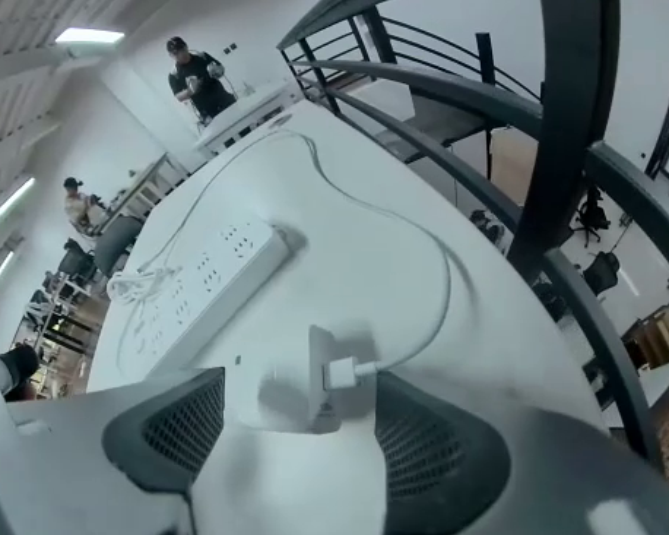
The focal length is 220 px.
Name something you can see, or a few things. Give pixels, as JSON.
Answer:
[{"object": "small white plastic charger", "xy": [308, 391]}]

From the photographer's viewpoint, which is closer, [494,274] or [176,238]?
[494,274]

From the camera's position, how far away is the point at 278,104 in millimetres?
892

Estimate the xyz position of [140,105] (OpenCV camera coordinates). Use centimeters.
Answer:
(-292.4, -258.0, 216.0)

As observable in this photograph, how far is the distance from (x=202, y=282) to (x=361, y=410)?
0.170 m

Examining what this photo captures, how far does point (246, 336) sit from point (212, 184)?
1.275 feet

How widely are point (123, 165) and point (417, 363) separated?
15.968ft

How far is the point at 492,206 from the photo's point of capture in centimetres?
33.4

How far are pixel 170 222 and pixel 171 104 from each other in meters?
3.790

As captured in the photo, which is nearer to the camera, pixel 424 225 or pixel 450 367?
pixel 450 367

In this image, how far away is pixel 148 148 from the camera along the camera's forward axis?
2.663 meters

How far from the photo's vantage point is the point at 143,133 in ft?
8.103

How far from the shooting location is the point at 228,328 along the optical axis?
0.172m

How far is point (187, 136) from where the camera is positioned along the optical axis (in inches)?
111.50

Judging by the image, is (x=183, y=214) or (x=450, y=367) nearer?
(x=450, y=367)

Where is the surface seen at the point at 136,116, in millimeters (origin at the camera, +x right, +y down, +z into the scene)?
(-3059, -2466, 2229)

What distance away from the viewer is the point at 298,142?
32.9 cm

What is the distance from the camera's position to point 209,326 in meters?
0.169
